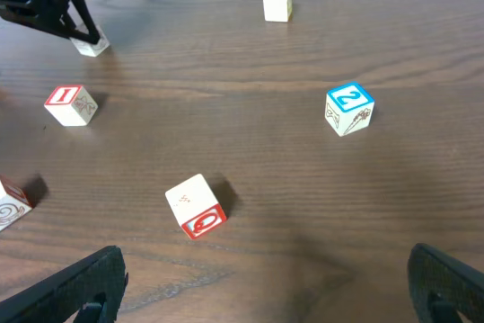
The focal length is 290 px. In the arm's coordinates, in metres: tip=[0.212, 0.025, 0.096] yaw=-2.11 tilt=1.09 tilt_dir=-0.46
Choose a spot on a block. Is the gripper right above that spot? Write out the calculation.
Block: pixel (196, 207)
Spot straight below the gripper: (284, 322)
Error right in the image ≈ -0.058 m
Error up in the image ≈ 0.068 m
Image right, in the arm's axes = (cos(yaw), sin(yaw)) = (cos(-2.11), sin(-2.11)) = (-0.513, -0.858)
Image up, in the arm's axes = (-sin(yaw), cos(yaw)) = (0.858, -0.513)
Move = error right × image right + error up × image up = -0.058 × (-0.513, -0.858) + 0.068 × (0.858, -0.513) = (0.088, 0.015) m
Goal = tip + move = (0.212, 0.025) + (0.088, 0.015) = (0.300, 0.040) m
Length of the move = √(0.088² + 0.015²) = 0.089 m
Lined up (within 0.02 m)? 0.089 ≥ 0.02, so no
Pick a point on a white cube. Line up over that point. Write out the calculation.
White cube: pixel (349, 104)
Spot straight below the gripper: (284, 322)
Error right in the image ≈ 0.061 m
Error up in the image ≈ 0.152 m
Image right, in the arm's axes = (cos(yaw), sin(yaw)) = (cos(-2.11), sin(-2.11)) = (-0.513, -0.858)
Image up, in the arm's axes = (-sin(yaw), cos(yaw)) = (0.858, -0.513)
Move = error right × image right + error up × image up = 0.061 × (-0.513, -0.858) + 0.152 × (0.858, -0.513) = (0.099, -0.130) m
Goal = tip + move = (0.212, 0.025) + (0.099, -0.130) = (0.311, -0.105) m
Length of the move = √(0.099² + (-0.130)²) = 0.163 m
Lined up already (within 0.02 m)? 0.163 ≥ 0.02, so no
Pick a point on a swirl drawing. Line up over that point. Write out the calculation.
Swirl drawing: pixel (6, 212)
Spot straight below the gripper: (284, 322)
Error right in the image ≈ -0.221 m
Error up in the image ≈ 0.077 m
Image right, in the arm's axes = (cos(yaw), sin(yaw)) = (cos(-2.11), sin(-2.11)) = (-0.513, -0.858)
Image up, in the arm's axes = (-sin(yaw), cos(yaw)) = (0.858, -0.513)
Move = error right × image right + error up × image up = -0.221 × (-0.513, -0.858) + 0.077 × (0.858, -0.513) = (0.179, 0.150) m
Goal = tip + move = (0.212, 0.025) + (0.179, 0.150) = (0.391, 0.175) m
Length of the move = √(0.179² + 0.150²) = 0.234 m
Lined up already (within 0.02 m)? 0.234 ≥ 0.02, so no
